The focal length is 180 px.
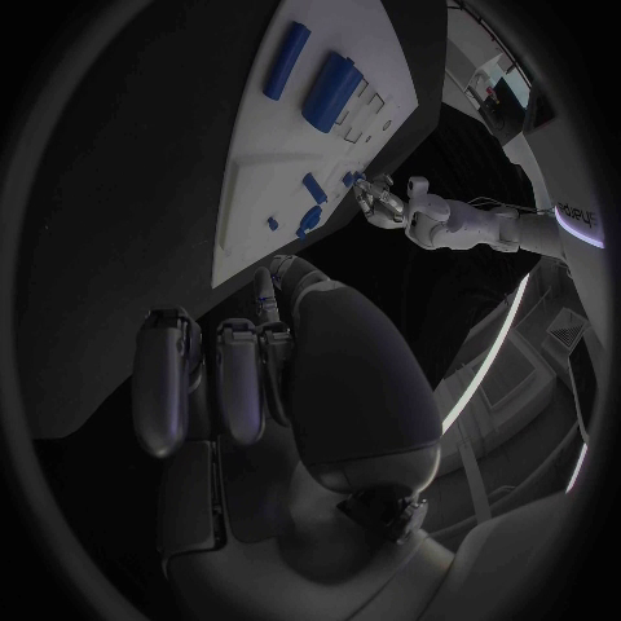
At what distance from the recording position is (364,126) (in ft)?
0.595

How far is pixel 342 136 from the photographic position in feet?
0.581

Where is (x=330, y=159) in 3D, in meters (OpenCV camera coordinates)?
(0.038, -0.191, 0.236)

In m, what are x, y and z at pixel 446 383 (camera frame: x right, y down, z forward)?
(2.756, 1.158, 2.638)

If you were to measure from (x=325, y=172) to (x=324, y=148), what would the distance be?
0.062 meters

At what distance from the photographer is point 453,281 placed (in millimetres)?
834

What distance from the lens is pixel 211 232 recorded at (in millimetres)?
181

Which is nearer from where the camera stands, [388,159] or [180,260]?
[180,260]

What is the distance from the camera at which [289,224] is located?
0.317 metres

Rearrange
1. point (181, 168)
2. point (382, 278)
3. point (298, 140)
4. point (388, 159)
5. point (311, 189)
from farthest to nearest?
point (382, 278), point (388, 159), point (311, 189), point (298, 140), point (181, 168)

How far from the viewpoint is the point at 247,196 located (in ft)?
0.521

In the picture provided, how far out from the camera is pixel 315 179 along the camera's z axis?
0.215 metres

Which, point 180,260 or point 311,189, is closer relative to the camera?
point 180,260

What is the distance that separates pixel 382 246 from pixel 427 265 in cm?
28.7

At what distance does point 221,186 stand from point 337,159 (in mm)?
200

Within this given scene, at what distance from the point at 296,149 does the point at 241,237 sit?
112 millimetres

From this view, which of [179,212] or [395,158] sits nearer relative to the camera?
[179,212]

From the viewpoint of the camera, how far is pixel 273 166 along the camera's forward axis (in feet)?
0.502

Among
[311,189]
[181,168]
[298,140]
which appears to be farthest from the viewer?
[311,189]

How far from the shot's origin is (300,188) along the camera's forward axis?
0.761 ft

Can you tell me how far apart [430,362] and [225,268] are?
1222 mm

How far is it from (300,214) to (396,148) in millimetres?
367

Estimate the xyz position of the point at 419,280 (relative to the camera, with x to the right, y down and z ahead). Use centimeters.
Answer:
(63.3, -13.4, 84.6)
